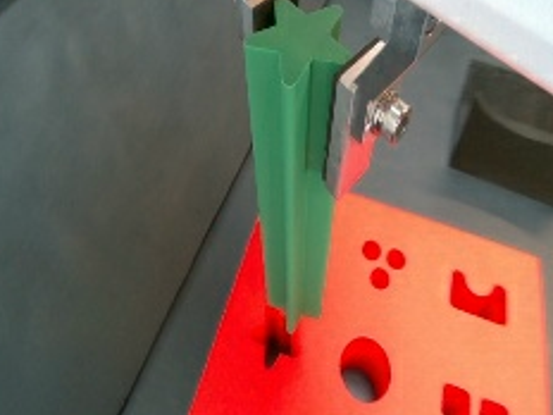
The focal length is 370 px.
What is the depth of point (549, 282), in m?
0.345
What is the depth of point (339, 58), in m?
0.116
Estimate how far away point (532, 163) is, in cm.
36.5
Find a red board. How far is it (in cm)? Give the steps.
Position in the image: (446, 327)
Opposite edges: (210, 354), (547, 354)
Size in the image = 547 − 210 = 337 px
Real size ≈ 24.1 cm
Depth = focal length × real size / size in the image = 370 × 24.1 / 337 = 26.5 cm
